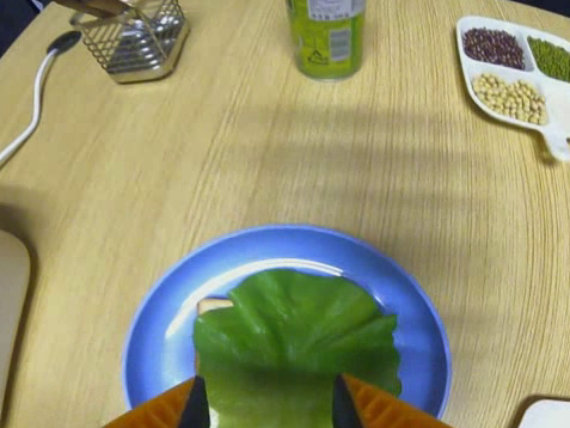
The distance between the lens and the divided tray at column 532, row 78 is 29.4 cm.
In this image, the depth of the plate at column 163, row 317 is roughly 24.4 cm.
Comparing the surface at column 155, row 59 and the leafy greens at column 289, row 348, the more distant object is the surface at column 155, row 59.
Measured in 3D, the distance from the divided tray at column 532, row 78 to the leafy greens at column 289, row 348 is 33.8 cm.
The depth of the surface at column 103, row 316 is 26.7 cm.
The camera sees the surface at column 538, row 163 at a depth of 27.5 cm.
